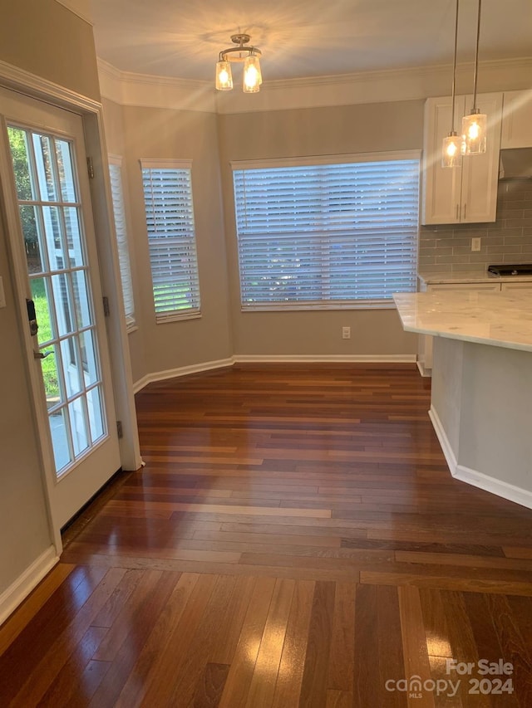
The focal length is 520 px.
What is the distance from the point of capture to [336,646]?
1.82 m

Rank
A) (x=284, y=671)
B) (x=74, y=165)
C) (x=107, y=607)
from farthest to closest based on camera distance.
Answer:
(x=74, y=165)
(x=107, y=607)
(x=284, y=671)

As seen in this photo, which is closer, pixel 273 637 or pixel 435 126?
pixel 273 637

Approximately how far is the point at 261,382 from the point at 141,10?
3.06m

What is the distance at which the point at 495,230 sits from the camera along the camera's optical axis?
4906 mm

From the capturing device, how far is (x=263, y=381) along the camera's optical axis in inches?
197

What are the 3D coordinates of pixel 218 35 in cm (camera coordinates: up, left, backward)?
(226, 34, -370)

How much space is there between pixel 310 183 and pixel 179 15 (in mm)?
2152

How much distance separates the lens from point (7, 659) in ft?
5.99

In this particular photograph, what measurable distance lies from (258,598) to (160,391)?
3.00 metres

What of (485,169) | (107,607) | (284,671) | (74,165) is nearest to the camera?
(284,671)

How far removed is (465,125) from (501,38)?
2082mm

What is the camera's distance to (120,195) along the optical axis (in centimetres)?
453

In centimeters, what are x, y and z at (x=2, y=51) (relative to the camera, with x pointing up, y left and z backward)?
(119, 103, -205)

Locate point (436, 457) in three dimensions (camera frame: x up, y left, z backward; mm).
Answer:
(-641, -1054, -3223)

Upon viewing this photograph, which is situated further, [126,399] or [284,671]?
[126,399]

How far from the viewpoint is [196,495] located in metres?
2.91

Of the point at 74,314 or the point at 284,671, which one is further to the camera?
the point at 74,314

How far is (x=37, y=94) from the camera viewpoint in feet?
7.55

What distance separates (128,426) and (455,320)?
196 centimetres

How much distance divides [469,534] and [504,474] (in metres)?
0.47

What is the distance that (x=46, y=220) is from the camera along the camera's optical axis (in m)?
2.45

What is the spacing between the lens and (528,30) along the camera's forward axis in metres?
3.79
